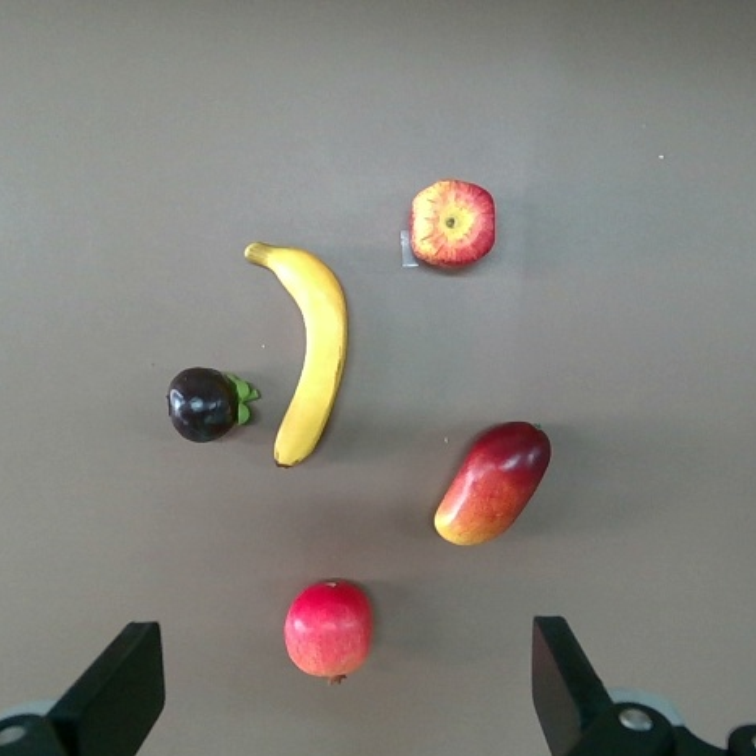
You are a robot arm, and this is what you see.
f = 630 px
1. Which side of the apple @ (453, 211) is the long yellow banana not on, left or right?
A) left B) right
B)
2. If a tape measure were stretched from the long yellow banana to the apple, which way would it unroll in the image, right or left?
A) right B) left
A)
